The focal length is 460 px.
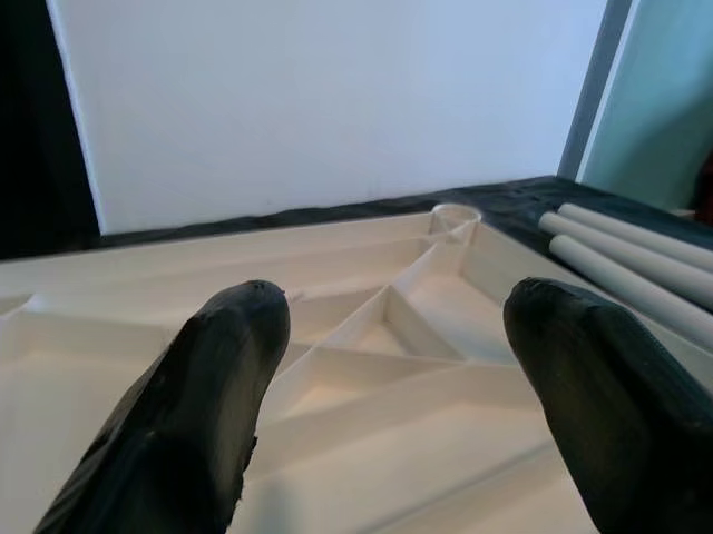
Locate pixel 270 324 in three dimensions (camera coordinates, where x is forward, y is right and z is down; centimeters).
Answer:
(9.2, -1.9, 1.2)

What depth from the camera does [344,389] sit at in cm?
25.0

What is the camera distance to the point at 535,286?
0.094 m

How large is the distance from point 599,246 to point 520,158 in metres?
0.394

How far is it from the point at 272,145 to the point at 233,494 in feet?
1.698

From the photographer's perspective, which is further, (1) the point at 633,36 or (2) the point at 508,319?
(1) the point at 633,36

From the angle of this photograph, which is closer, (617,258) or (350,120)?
(617,258)

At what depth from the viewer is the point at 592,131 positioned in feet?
2.879

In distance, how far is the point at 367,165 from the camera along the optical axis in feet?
2.067

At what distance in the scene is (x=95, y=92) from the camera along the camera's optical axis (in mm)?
435

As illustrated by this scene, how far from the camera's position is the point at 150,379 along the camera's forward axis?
6.4 cm

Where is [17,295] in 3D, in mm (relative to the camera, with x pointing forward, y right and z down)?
(287, -222, 19)

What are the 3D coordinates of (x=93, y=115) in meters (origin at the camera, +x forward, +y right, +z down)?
(0.441, -0.266, -0.150)

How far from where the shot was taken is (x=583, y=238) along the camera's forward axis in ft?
1.539

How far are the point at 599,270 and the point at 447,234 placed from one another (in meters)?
0.149

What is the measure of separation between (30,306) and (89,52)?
26.8cm

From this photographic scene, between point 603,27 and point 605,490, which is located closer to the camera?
point 605,490

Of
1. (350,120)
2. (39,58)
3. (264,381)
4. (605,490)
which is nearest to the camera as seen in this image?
(605,490)

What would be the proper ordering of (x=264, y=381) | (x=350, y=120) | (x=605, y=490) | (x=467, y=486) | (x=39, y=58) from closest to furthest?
(x=605, y=490) → (x=264, y=381) → (x=467, y=486) → (x=39, y=58) → (x=350, y=120)

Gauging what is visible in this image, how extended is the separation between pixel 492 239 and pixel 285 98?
296 mm

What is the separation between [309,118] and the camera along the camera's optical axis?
556 millimetres

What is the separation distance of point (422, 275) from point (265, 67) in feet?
1.017

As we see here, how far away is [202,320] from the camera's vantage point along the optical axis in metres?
0.074
